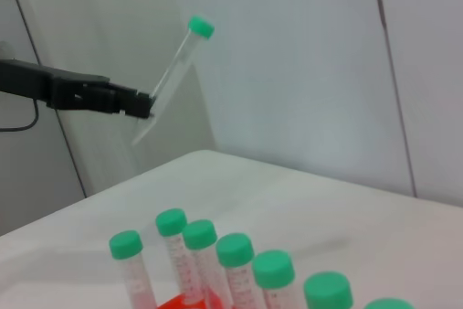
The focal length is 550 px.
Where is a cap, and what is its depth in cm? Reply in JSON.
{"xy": [328, 292], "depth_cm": 24.5}
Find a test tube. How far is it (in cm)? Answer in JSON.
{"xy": [125, 243], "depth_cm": 35.5}
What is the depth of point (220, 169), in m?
0.84
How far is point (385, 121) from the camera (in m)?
0.59
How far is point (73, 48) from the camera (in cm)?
153.4
